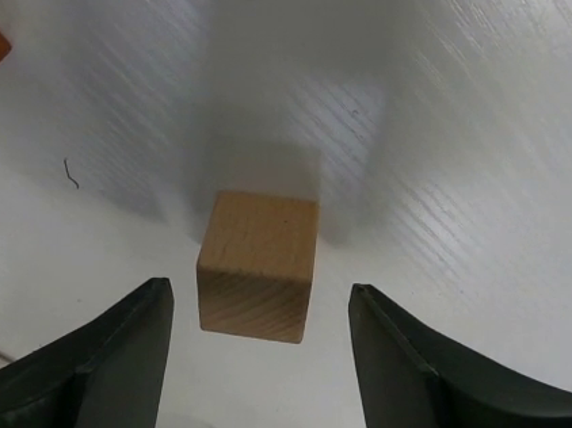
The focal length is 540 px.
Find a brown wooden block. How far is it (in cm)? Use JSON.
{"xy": [254, 268], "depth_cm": 13.4}
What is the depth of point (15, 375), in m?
0.082
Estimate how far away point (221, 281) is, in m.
0.136
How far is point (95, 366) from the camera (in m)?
0.086
